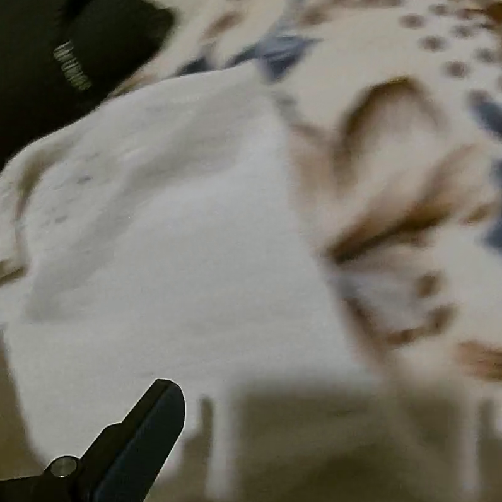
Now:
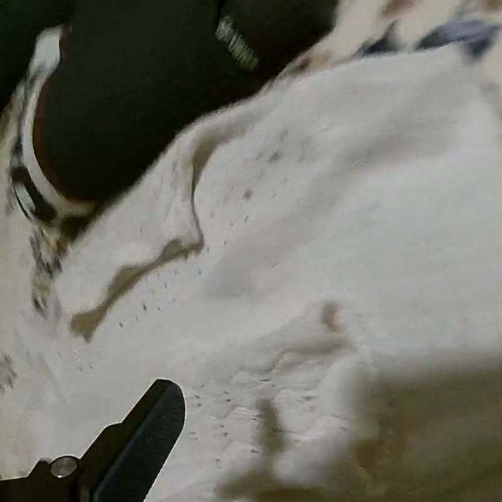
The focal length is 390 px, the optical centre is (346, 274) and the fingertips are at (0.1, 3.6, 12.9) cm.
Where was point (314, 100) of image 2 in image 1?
[122, 121]
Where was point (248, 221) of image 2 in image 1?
[59, 244]
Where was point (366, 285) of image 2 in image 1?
[152, 307]
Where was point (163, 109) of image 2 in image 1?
[12, 130]
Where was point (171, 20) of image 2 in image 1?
[22, 42]
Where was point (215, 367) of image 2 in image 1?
[34, 392]
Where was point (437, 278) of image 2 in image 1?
[215, 298]
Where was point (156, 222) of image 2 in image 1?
out of view
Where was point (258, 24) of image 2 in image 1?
[92, 47]
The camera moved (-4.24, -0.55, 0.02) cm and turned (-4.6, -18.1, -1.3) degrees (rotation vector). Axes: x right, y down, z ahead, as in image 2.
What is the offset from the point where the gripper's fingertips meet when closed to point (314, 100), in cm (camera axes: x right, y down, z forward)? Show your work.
In image 1: (122, 121)
Lens distortion: too large to triangulate
Depth by eye ≈ 19.1 cm
Right of the camera ≈ -1.7 cm
Down from the camera ≈ -9.2 cm
From the fingertips = (right, down, depth) - fingertips = (-1.7, -9.2, 19.1) - (0.1, 3.6, 12.9) = (-1.8, -12.8, 6.2) cm
Between the fingers? no
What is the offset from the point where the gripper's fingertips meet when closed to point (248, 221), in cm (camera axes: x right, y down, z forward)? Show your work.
In image 1: (59, 244)
Lens distortion: too large to triangulate
Depth by eye ≈ 21.4 cm
Right of the camera ≈ -5.5 cm
Down from the camera ≈ -3.0 cm
From the fingertips = (right, down, depth) - fingertips = (-5.5, -3.0, 21.4) - (0.1, 3.6, 12.9) = (-5.6, -6.6, 8.5) cm
Between the fingers? no
